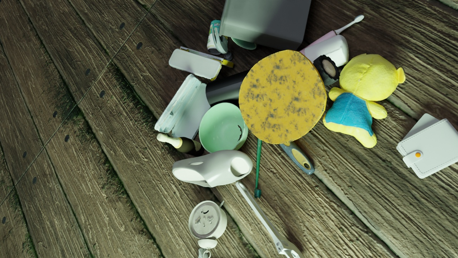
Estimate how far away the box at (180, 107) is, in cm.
103.4
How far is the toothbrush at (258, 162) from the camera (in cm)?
90.1
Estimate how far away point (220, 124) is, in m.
0.903
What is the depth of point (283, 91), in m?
0.747
